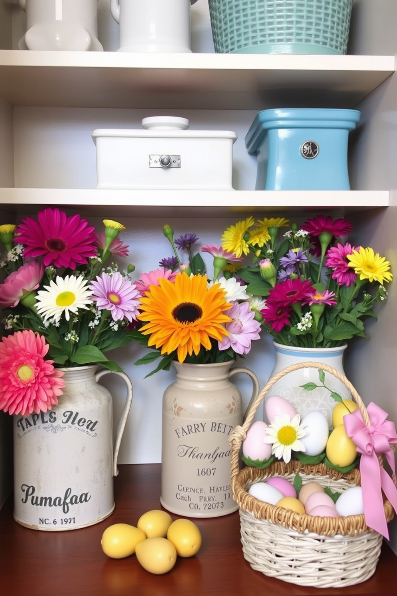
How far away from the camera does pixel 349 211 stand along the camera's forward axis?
3.68ft

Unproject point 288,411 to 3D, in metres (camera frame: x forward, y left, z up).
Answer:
(0.89, -0.14, -0.18)

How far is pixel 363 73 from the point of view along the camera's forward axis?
0.92 m

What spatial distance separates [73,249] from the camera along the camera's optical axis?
0.93 m

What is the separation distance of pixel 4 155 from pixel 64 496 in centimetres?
63

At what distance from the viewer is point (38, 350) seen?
87 centimetres

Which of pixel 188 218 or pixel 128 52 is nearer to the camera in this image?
pixel 128 52

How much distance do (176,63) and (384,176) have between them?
0.39 meters

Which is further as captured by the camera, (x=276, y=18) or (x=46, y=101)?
(x=46, y=101)

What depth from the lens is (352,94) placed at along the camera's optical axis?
1.04 m

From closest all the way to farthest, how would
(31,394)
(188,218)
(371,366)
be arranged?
(31,394)
(371,366)
(188,218)

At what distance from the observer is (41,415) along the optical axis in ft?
2.95

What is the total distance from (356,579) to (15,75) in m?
0.92

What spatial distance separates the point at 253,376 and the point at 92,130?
0.60m

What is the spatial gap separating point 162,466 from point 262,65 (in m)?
0.70

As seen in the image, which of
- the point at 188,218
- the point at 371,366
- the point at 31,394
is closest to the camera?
the point at 31,394

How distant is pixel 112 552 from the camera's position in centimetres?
83

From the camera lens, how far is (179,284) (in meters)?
0.89

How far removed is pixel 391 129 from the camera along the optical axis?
36.1 inches

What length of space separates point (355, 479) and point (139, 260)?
606mm

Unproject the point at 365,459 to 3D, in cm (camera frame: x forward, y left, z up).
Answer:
(79, -23, -23)

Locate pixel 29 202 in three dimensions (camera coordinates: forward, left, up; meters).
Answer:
(0.89, 0.27, 0.15)

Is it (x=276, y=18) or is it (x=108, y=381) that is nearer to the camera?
(x=276, y=18)
